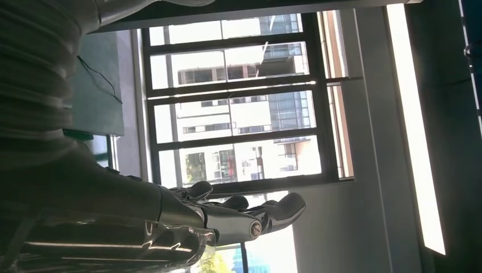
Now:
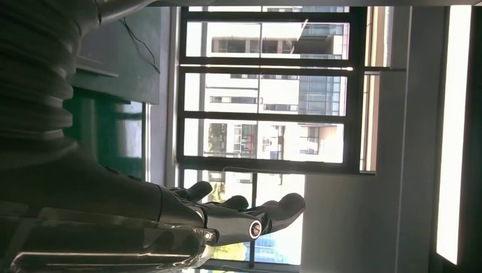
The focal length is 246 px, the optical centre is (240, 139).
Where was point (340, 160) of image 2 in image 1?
[319, 171]
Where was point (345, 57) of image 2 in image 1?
[307, 73]
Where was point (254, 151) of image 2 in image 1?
[234, 175]
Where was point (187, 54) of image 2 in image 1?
[154, 87]
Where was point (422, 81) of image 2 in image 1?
[379, 86]
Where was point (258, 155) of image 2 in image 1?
[239, 179]
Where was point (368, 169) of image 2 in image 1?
[347, 175]
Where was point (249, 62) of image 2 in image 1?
[217, 88]
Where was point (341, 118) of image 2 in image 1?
[313, 129]
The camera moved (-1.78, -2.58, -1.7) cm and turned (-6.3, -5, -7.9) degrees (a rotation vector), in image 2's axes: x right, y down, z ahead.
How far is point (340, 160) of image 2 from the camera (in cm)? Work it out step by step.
Match in image 1: (319, 171)
Lens distortion: small
Corrected for the turn = (319, 171) rotated by (6.3, 5, 7.9) degrees = (339, 157)
Parallax in y = 157 - 160 = -3 px, too small to triangulate
Depth by eye ≈ 198.2 cm
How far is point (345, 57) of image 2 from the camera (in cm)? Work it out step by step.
Match in image 1: (307, 73)
Lens distortion: small
Corrected for the turn = (307, 73) rotated by (6.3, 5, 7.9) degrees = (345, 53)
Parallax in y = 53 - 57 = -4 px, too small to triangulate
Depth by eye ≈ 194.8 cm
